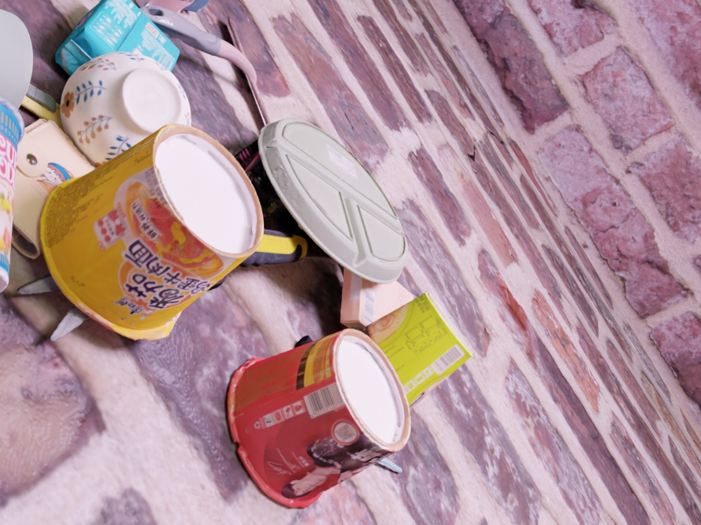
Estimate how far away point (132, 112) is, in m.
0.583
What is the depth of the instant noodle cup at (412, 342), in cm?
75.4
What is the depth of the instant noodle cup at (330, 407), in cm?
62.5
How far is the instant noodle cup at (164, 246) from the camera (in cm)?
53.5
